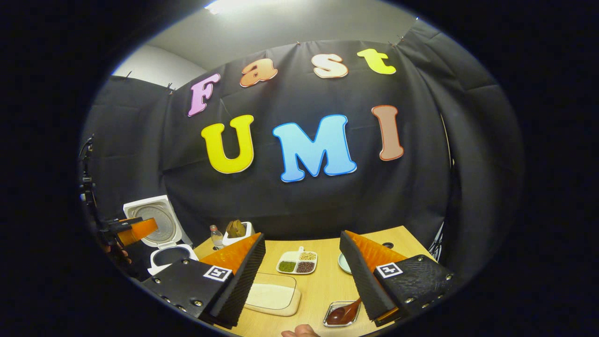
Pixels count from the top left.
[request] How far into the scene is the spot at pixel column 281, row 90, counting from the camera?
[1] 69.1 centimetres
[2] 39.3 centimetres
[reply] [1] 69.1 centimetres
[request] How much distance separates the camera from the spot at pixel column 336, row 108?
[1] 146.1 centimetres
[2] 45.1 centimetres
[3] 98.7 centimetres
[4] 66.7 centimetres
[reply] [4] 66.7 centimetres
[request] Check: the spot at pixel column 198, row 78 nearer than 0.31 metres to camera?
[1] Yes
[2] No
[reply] [2] No
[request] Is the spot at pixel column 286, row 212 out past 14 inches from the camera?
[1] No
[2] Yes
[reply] [2] Yes
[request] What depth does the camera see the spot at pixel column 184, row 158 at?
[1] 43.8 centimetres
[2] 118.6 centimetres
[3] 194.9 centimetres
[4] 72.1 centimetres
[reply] [4] 72.1 centimetres
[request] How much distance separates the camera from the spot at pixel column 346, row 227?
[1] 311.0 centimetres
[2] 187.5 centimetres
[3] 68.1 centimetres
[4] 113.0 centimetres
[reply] [3] 68.1 centimetres
